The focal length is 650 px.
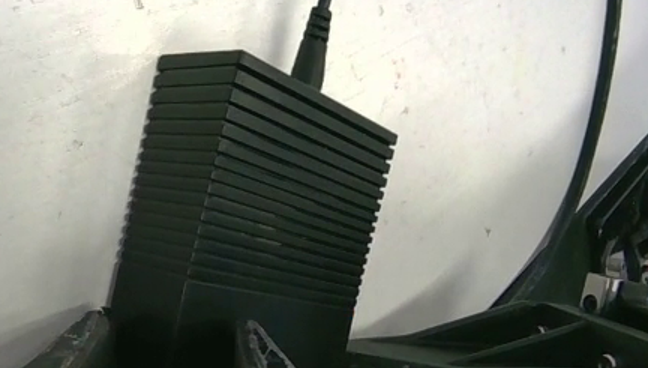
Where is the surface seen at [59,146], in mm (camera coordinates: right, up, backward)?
(-57, 9, -135)

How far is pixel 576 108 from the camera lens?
37.6cm

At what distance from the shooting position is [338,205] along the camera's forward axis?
175mm

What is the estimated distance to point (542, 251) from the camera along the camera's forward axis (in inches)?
14.22

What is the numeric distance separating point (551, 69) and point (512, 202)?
6.9 cm

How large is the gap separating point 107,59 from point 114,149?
0.066 ft

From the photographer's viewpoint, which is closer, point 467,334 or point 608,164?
point 467,334

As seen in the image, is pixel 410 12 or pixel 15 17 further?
pixel 410 12

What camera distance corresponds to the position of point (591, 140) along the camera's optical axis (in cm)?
39.4

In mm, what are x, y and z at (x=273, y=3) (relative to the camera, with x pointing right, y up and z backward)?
(-15, 49, -186)

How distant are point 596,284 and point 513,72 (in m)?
0.11

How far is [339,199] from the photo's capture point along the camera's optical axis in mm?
177

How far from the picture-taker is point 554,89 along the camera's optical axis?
0.35m

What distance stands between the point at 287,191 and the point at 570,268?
27.9 cm

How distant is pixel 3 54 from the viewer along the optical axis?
12.4 centimetres

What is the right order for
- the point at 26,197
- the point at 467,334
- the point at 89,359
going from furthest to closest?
the point at 467,334, the point at 26,197, the point at 89,359

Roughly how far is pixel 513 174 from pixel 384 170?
0.15m

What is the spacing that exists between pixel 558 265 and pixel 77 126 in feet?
1.00

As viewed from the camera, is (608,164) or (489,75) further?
(608,164)

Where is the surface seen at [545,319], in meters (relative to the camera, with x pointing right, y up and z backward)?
(0.073, -0.046, -0.233)

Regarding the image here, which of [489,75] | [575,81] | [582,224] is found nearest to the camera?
[489,75]

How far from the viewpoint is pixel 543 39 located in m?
0.33

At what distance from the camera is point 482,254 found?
0.31 metres
